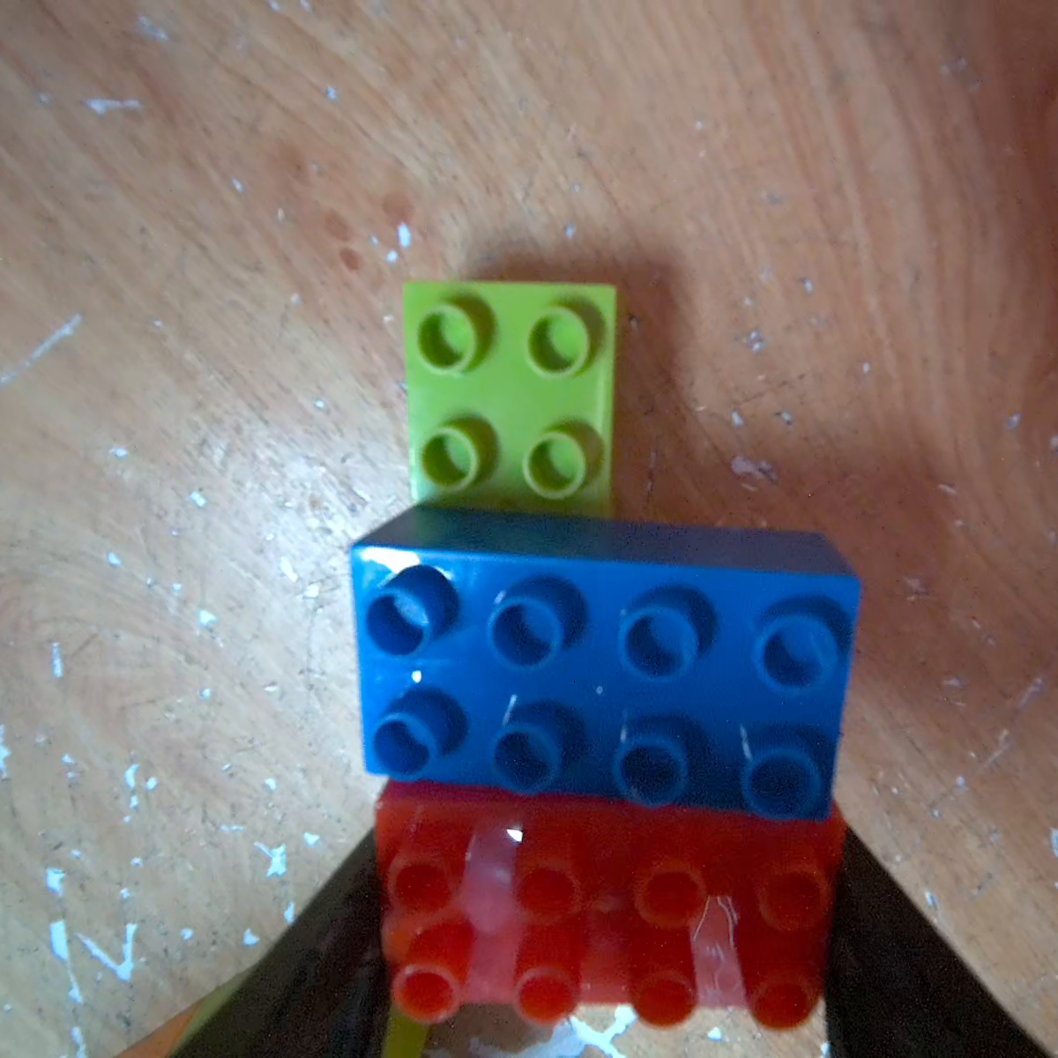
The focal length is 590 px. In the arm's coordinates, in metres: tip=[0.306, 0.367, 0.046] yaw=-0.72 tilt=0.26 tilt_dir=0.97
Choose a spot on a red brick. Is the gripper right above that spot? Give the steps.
Red brick: pixel (606, 915)
Going straight down, the gripper lands at: (615, 857)
Offset right in the image ≈ 0.000 m
Offset up in the image ≈ 0.004 m
Image right, in the arm's axes = (cos(yaw), sin(yaw)) = (cos(-0.72), sin(-0.72)) = (0.752, -0.659)
Image up, in the arm's axes = (-sin(yaw), cos(yaw)) = (0.659, 0.752)
Move = offset right · image right + offset up · image up = 0.000 · (0.752, -0.659) + 0.004 · (0.659, 0.752) = (0.003, 0.003) m
New position = tip + move = (0.306, 0.367) + (0.003, 0.003) = (0.309, 0.370) m
Length of the move = √(0.003² + 0.003²) = 0.004 m
Lined up (within 0.02 m)? 0.004 < 0.02, so yes
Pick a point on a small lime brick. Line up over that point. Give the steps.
Small lime brick: pixel (510, 393)
Going straight down, the gripper lands at: (615, 857)
Offset right in the image ≈ -0.015 m
Offset up in the image ≈ 0.068 m
Image right, in the arm's axes = (cos(yaw), sin(yaw)) = (cos(-0.72), sin(-0.72)) = (0.752, -0.659)
Image up, in the arm's axes = (-sin(yaw), cos(yaw)) = (0.659, 0.752)
Move = offset right · image right + offset up · image up = -0.015 · (0.752, -0.659) + 0.068 · (0.659, 0.752) = (0.034, 0.061) m
New position = tip + move = (0.306, 0.367) + (0.034, 0.061) = (0.340, 0.428) m
Length of the move = √(0.034² + 0.061²) = 0.070 m
Lined up before moving (within 0.02 m)? 0.070 ≥ 0.02, so no
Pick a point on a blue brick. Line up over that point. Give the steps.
Blue brick: pixel (606, 661)
Going straight down, the gripper lands at: (615, 857)
Offset right in the image ≈ 0.000 m
Offset up in the image ≈ 0.037 m
Image right, in the arm's axes = (cos(yaw), sin(yaw)) = (cos(-0.72), sin(-0.72)) = (0.752, -0.659)
Image up, in the arm's axes = (-sin(yaw), cos(yaw)) = (0.659, 0.752)
Move = offset right · image right + offset up · image up = 0.000 · (0.752, -0.659) + 0.037 · (0.659, 0.752) = (0.024, 0.028) m
New position = tip + move = (0.306, 0.367) + (0.024, 0.028) = (0.330, 0.395) m
Length of the move = √(0.024² + 0.028²) = 0.037 m
Lined up before moving (within 0.02 m)? 0.037 ≥ 0.02, so no
